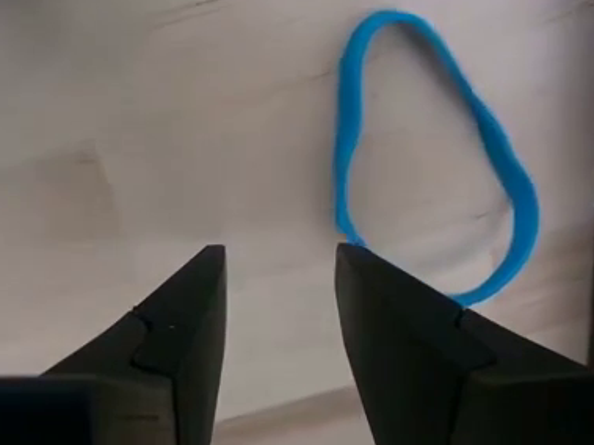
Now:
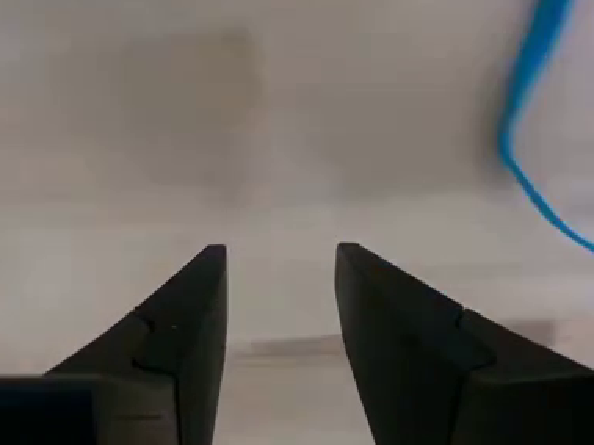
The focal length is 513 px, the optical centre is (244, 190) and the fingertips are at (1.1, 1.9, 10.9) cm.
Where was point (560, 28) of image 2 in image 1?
[360, 107]
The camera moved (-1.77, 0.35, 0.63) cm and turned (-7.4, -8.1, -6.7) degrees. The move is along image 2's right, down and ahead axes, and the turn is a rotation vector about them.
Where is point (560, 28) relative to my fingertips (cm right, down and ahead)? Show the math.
In image 1: (360, 107)
Lens distortion: small
Corrected for the turn = (360, 107) rotated by (7.4, 8.1, 6.7) degrees = (458, 52)
Disparity in x = 458 - 560 = -102 px
Pixels from centre = 458 - 244 = 214 px
Depth = (focal length × move right - pixels from centre × move ahead) / disparity = (513 × (-1.77) - 214 × 0.63) / (-102) = (-908.01 - 134.82) / (-102) = -1042.83 / (-102) = 10.2 cm
Right of the camera = (x - centre x) × depth / focal length = (560 - 244) × 10.2 / 513 = 6.3 cm
Down from the camera = (y - centre y) × depth / focal length = (28 - 190) × 10.2 / 513 = -3.2 cm
From the fingertips = (right, down, depth) - fingertips = (6.3, -3.2, 10.2) - (1.1, 1.9, 10.9) = (5.2, -5.1, -0.7) cm
Would the fingertips close on that exact spot? no
